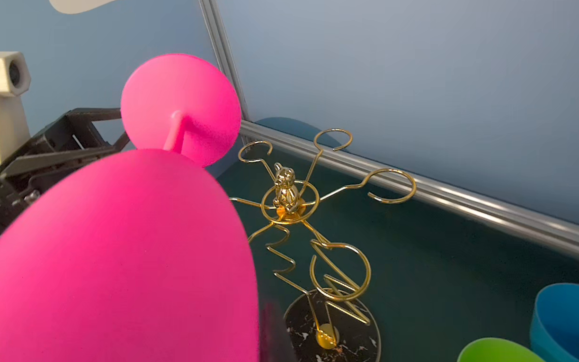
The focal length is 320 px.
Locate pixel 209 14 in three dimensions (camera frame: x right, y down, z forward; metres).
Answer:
(-0.221, -0.425, 0.804)

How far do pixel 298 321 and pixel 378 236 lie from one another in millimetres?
232

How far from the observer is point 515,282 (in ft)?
1.913

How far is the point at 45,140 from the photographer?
25.2 centimetres

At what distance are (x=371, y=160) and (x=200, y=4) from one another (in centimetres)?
58.1

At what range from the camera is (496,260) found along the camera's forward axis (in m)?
0.614

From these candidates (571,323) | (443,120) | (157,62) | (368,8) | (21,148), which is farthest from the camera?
(443,120)

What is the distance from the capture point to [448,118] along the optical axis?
592mm

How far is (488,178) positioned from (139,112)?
629 millimetres

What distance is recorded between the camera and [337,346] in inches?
21.08

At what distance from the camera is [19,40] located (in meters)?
0.539

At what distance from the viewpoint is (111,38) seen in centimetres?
66.0

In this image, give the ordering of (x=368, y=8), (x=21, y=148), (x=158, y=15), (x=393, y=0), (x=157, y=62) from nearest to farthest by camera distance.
(x=157, y=62) < (x=21, y=148) < (x=393, y=0) < (x=368, y=8) < (x=158, y=15)

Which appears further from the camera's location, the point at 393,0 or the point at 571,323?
the point at 393,0

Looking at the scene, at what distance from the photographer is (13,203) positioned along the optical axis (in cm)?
23.6

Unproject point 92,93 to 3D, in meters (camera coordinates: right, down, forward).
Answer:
(-0.457, -0.189, 0.669)

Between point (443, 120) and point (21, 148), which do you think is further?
point (443, 120)

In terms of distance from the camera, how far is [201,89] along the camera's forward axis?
0.153 metres

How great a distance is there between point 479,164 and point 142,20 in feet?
2.519

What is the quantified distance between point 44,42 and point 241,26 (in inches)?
17.57

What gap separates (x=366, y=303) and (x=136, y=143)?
1.721 ft

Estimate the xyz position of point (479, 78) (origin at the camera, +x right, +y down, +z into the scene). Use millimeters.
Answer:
(291, -152, 521)

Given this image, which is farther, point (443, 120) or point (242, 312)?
point (443, 120)
